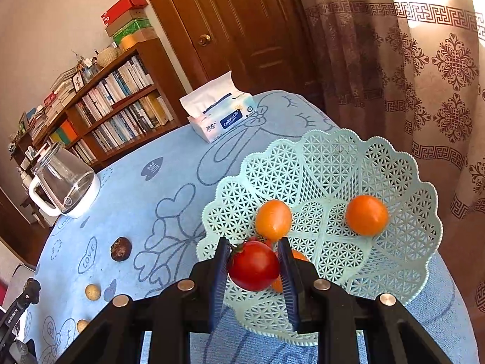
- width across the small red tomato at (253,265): 0.027 m
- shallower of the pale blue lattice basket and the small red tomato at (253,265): The small red tomato
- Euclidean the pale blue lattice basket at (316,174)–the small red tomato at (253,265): 0.170 m
